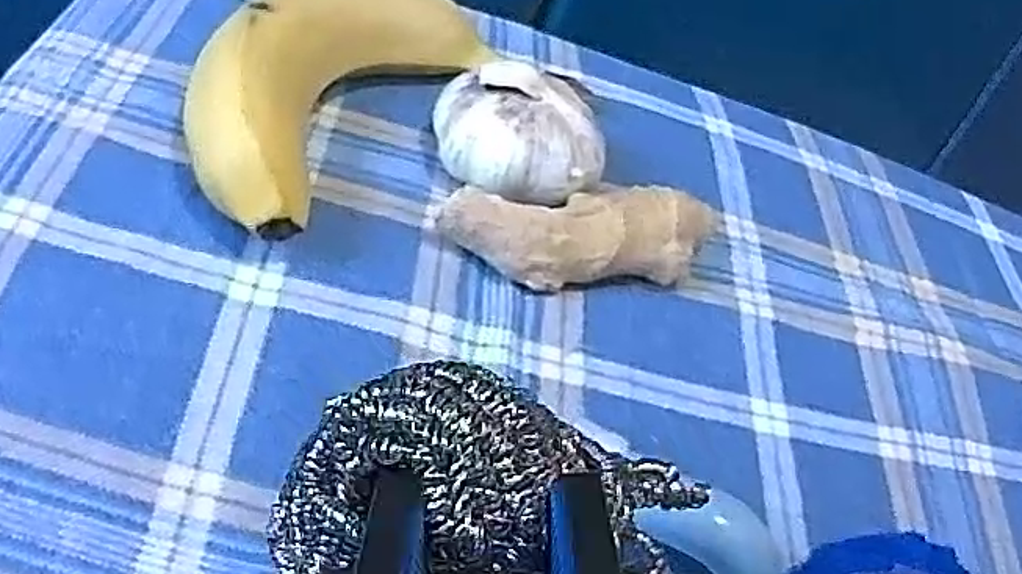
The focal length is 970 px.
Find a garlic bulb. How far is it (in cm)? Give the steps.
Pixel: (521, 127)
Edge pixels: (434, 108), (607, 153)
Size in pixels = sqrt((607 - 434)^2 + (153 - 108)^2) = 179 px
Actual size ≈ 5.6 cm
Depth = focal length * actual size / size in pixels = 970 * 5.6 / 179 = 30.3 cm
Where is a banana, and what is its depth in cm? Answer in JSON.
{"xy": [287, 88], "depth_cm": 27.6}
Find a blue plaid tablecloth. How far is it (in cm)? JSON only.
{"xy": [21, 432], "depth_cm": 19.3}
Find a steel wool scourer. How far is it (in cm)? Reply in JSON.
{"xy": [443, 448], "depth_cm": 12.8}
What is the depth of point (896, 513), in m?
0.27
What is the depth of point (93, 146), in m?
0.27
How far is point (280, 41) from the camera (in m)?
0.28
